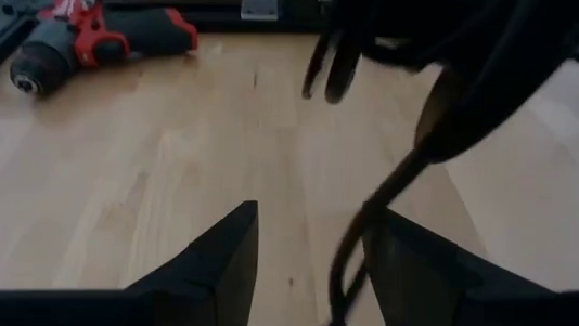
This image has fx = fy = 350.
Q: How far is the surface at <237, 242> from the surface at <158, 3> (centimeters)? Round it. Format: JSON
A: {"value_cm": 51}
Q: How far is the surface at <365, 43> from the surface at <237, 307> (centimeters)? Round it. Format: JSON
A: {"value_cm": 6}
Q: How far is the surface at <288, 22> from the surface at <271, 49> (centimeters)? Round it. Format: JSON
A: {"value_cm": 5}
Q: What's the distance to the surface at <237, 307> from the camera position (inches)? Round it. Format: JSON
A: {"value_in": 3}
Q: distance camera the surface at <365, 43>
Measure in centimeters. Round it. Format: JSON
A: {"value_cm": 7}
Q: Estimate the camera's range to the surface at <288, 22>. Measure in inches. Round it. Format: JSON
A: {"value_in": 18}
